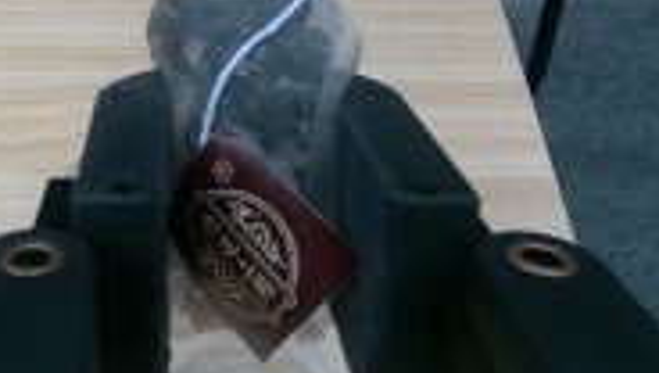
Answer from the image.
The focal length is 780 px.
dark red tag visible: 1.
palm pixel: Palm not found.
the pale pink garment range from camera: Not in frame.
